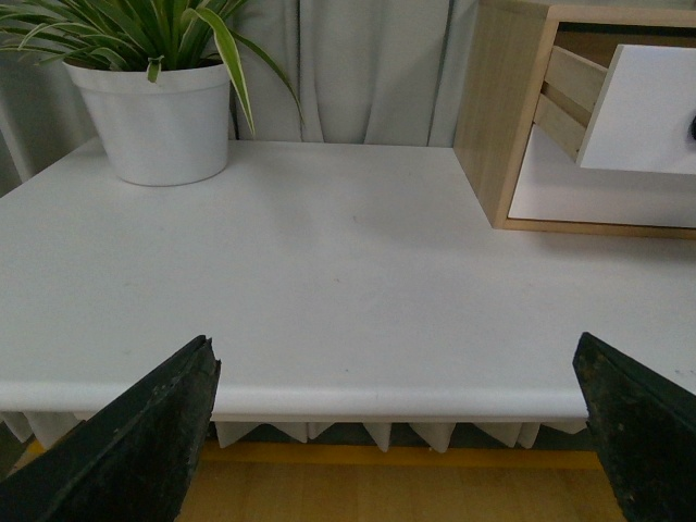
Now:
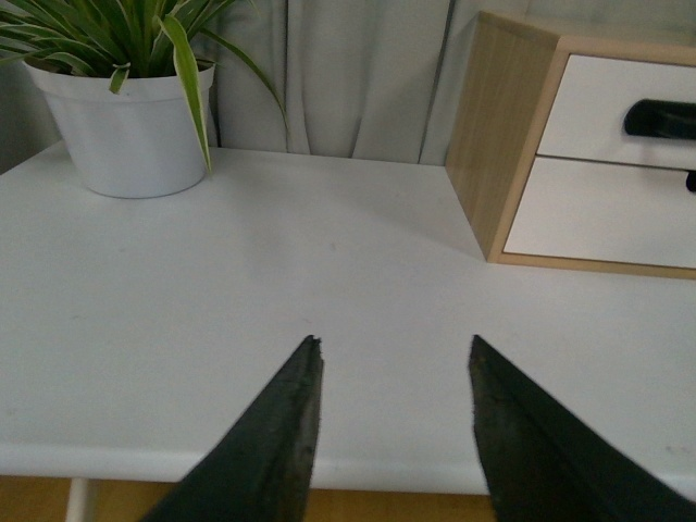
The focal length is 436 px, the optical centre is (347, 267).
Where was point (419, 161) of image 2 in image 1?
[428, 144]
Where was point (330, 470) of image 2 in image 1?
[371, 397]
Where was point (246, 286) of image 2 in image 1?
[278, 255]
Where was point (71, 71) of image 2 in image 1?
[109, 66]
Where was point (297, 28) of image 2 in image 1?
[308, 22]
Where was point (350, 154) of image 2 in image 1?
[362, 141]
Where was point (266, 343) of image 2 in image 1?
[303, 299]
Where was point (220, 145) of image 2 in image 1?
[238, 137]
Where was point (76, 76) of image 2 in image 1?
[113, 71]
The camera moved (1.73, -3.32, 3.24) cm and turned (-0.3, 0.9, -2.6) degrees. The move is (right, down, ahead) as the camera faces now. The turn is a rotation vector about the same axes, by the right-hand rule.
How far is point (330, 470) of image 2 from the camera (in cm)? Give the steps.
Same point in image 1: (371, 397)
Lens distortion: small
Without the rotation = (371, 397) rotated by (0.3, -0.9, 2.6) degrees = (358, 395)
Parallax in y = 395 - 470 = -75 px
Pixels from centre = 395 - 267 = 128 px
Depth = (focal length * move down - pixels from centre * move ahead) / parallax = (436 * (-3.32) - 128 * 3.24) / (-75) = (-1447.52 - 414.72) / (-75) = -1862.24 / (-75) = 24.8 cm
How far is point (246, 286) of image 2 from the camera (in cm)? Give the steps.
Same point in image 1: (278, 255)
Lens distortion: small
Without the rotation = (278, 255) rotated by (0.3, -0.9, 2.6) degrees = (272, 249)
Parallax in y = 249 - 286 = -37 px
Pixels from centre = 249 - 267 = -18 px
Depth = (focal length * move down - pixels from centre * move ahead) / parallax = (436 * (-3.32) - (-18) * 3.24) / (-37) = (-1447.52 - (-58.32)) / (-37) = -1389.2 / (-37) = 37.5 cm
